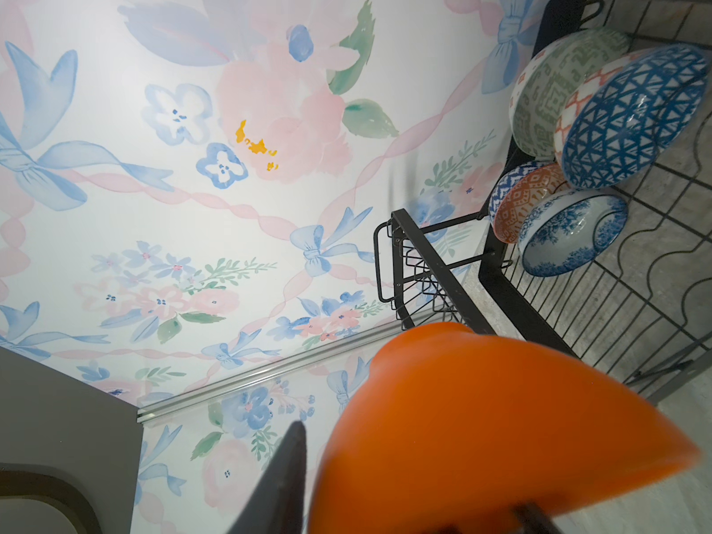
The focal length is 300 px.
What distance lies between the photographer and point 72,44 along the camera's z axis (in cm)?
25.8

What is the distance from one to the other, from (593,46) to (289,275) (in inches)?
20.31

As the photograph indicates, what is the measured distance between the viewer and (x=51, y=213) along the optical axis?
362 mm

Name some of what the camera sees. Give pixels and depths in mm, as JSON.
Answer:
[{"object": "bowl", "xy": [471, 439], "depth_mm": 64}]

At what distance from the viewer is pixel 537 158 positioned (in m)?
0.377

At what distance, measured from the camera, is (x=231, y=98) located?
0.331 m

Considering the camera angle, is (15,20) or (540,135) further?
(540,135)

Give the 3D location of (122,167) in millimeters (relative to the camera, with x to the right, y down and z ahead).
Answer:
(-281, -112, 348)

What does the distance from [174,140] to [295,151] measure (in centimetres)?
14.4

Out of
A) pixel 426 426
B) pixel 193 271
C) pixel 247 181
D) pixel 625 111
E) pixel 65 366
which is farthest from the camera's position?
pixel 65 366

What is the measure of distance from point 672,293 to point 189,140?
55.6 centimetres

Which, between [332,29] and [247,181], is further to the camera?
[247,181]

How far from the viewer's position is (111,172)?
1.143 feet

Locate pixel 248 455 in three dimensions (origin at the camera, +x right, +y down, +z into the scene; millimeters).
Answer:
(-278, 454, 757)

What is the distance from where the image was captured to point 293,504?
0.060m

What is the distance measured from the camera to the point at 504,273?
0.598m

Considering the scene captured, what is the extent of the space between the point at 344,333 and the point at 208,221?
0.524m

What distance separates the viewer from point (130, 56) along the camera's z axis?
276mm
